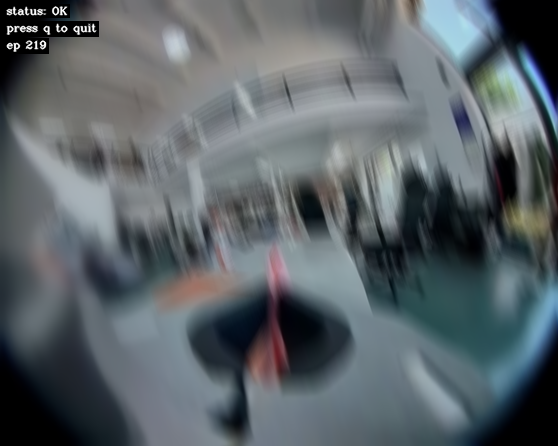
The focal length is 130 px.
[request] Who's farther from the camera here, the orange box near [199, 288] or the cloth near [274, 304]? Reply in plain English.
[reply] The farther one is the orange box.
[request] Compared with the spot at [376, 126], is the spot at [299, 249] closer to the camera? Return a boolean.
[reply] true
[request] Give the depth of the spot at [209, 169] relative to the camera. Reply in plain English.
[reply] 389.1 centimeters.
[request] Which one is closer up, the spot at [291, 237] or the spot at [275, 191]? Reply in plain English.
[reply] The spot at [291, 237] is nearer.
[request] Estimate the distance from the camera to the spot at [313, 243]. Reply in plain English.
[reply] The depth is 70.9 centimeters.
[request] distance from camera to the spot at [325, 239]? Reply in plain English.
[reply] Looks like 73.2 centimeters.
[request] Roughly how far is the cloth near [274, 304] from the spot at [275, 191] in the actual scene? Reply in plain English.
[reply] My estimate is 241.2 centimeters.
